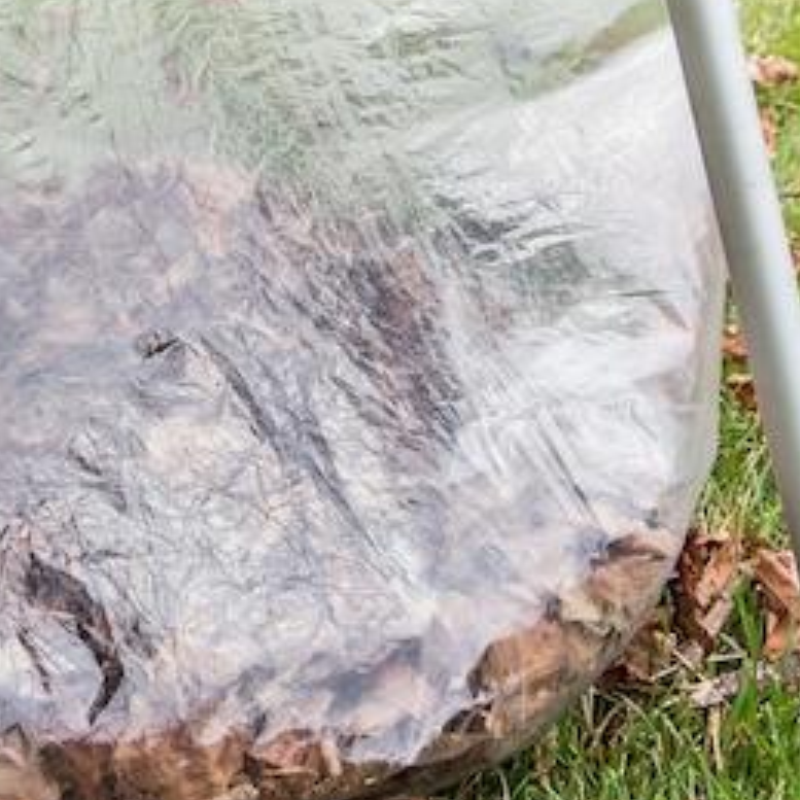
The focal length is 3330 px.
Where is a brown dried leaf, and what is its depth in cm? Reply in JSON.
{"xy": [705, 585], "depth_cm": 174.1}
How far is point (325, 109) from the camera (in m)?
1.774
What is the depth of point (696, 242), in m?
1.762
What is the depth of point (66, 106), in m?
1.763
